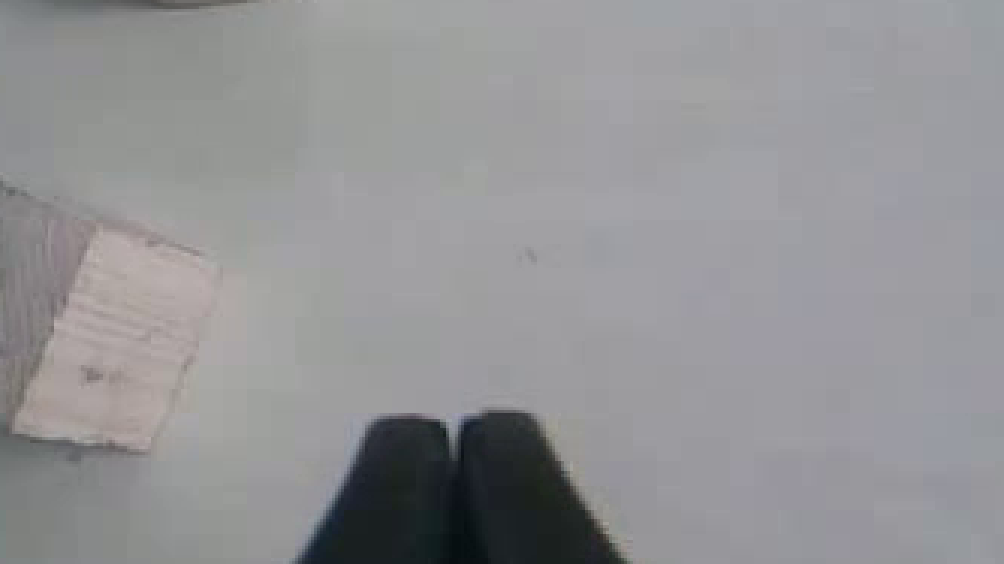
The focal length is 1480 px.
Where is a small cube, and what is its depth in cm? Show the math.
Location: (49, 321)
Edge pixels: (2, 428), (88, 219)
Size in pixels = √((88 - 2)² + (428 - 219)²) = 226 px
True size ≈ 4.8 cm
Depth = focal length · true size / size in pixels = 1480 · 4.8 / 226 = 31.4 cm
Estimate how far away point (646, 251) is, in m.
0.319
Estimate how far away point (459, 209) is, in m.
0.343
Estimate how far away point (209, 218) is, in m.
0.376
